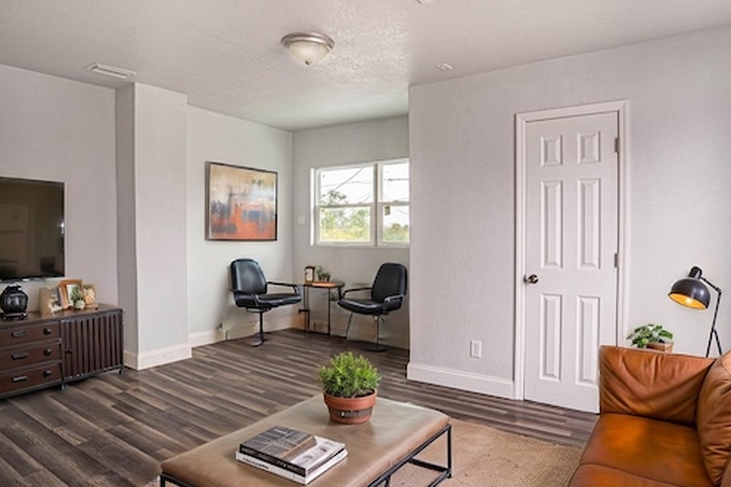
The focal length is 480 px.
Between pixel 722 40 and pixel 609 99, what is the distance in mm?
710

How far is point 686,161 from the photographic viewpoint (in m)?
3.02

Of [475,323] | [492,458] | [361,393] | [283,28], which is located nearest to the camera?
[361,393]

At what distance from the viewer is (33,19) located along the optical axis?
319 cm

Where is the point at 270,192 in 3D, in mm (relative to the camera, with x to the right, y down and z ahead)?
(-1203, -652, 6312)

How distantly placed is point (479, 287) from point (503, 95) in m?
1.52

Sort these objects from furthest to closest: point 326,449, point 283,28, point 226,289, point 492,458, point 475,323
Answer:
point 226,289, point 475,323, point 283,28, point 492,458, point 326,449

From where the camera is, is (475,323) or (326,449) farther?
(475,323)

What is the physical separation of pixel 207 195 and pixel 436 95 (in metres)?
2.96

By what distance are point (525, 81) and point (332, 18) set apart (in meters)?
1.55

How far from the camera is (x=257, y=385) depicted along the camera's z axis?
4088 millimetres

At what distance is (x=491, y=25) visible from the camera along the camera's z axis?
3.01 metres

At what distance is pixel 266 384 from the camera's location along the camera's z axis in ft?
13.5

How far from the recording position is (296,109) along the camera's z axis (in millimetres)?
5386

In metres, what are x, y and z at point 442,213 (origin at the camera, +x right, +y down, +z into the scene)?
(0.66, -0.26, 4.07)

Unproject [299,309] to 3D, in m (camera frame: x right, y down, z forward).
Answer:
(-0.86, 0.88, 6.53)

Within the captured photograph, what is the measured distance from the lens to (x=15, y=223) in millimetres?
4097

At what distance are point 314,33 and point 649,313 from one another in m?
2.92

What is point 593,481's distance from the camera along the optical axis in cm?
159

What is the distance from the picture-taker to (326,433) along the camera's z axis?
6.83ft

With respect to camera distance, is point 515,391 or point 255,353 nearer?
point 515,391

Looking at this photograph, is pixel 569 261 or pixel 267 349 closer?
pixel 569 261

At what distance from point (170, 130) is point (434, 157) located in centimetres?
260
